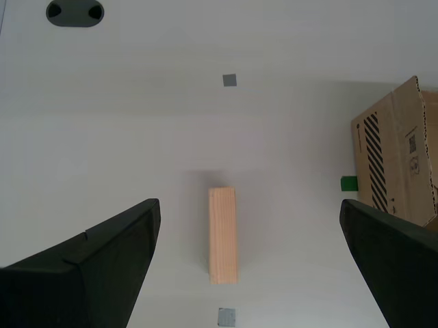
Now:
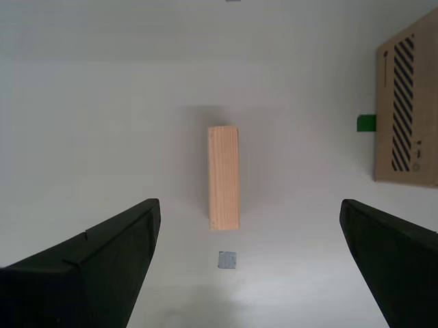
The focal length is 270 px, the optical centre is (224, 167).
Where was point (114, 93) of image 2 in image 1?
[128, 159]
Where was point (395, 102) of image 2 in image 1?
[370, 165]
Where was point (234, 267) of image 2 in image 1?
[234, 325]
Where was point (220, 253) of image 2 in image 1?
[220, 309]
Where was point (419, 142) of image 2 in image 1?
[393, 199]
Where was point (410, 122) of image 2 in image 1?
[384, 182]
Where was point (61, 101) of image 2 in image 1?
[81, 166]
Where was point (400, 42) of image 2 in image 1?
[367, 117]
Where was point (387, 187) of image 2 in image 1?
hidden
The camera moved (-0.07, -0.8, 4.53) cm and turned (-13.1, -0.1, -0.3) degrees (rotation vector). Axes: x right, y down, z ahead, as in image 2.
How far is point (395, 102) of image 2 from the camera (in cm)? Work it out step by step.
Match in image 1: (370, 165)
Lens distortion: small
With the camera's turn undone = (370, 165) rotated by (13.1, 0.1, 0.3) degrees = (375, 103)
Shift in x = 375 − 395 = -20 px
Pixels from centre = 375 − 224 = 151 px
Depth = (focal length × move right − pixels from centre × move ahead) ÷ shift = (270 × (-0.07) − 151 × 4.53) ÷ (-20) = (-18.9 − 684.03) ÷ (-20) = -702.93 ÷ (-20) = 35.1 cm
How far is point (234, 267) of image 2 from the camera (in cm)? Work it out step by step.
Match in image 1: (234, 325)
Lens distortion: small
With the camera's turn undone = (234, 325) rotated by (13.1, 0.1, 0.3) degrees = (233, 251)
Shift in y = 251 − 267 = -16 px
Pixels from centre = 251 − 167 = 84 px
Depth = (focal length × move down − pixels from centre × move ahead) ÷ shift = (270 × (-0.8) − 84 × 4.53) ÷ (-16) = (-216 − 380.52) ÷ (-16) = -596.52 ÷ (-16) = 37.3 cm
